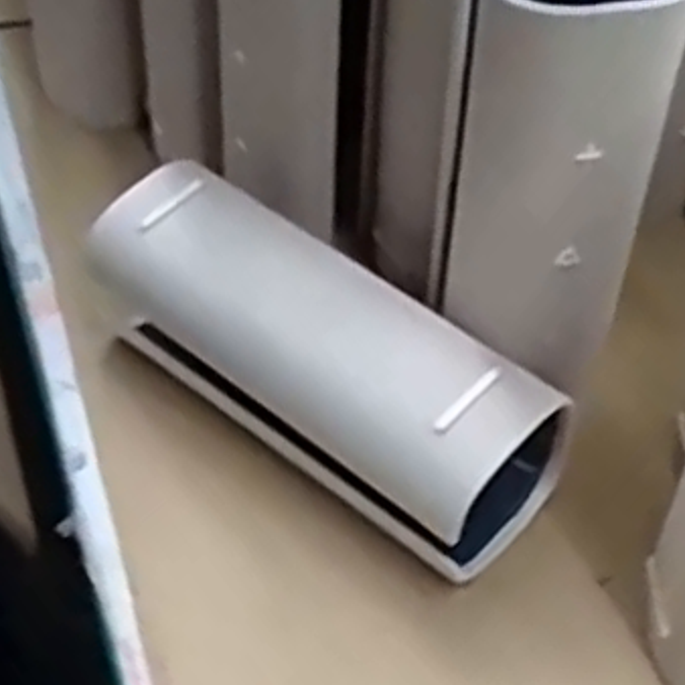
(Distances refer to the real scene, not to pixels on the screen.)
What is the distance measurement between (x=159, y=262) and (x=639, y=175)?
17.6 cm

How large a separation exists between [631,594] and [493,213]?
142mm

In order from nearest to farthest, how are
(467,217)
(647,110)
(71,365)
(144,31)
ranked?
1. (647,110)
2. (467,217)
3. (71,365)
4. (144,31)

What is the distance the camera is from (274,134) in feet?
1.70

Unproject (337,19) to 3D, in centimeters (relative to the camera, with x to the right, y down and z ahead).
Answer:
(-0.2, -12.2, 46.5)

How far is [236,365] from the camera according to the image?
0.44m

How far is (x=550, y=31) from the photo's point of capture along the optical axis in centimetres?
35.3

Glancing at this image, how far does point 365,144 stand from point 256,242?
0.08 metres

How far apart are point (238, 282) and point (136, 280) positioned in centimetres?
4.0

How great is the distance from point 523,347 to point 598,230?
51 mm

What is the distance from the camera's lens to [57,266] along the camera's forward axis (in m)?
0.54

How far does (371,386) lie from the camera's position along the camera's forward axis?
415 mm

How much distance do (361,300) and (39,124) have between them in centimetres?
27.3

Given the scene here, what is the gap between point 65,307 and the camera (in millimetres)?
524

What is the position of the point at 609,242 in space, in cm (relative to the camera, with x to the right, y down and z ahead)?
(9.0, -3.4, 41.6)

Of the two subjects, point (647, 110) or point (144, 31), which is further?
point (144, 31)

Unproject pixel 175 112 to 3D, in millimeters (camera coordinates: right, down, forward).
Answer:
(-78, -107, 570)

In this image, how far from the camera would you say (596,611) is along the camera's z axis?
0.42 m

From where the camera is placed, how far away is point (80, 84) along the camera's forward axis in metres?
0.61

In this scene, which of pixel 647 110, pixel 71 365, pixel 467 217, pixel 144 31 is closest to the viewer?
pixel 647 110

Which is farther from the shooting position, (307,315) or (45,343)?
(45,343)

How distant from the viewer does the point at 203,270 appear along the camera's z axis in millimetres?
453

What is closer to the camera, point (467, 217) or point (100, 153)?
point (467, 217)
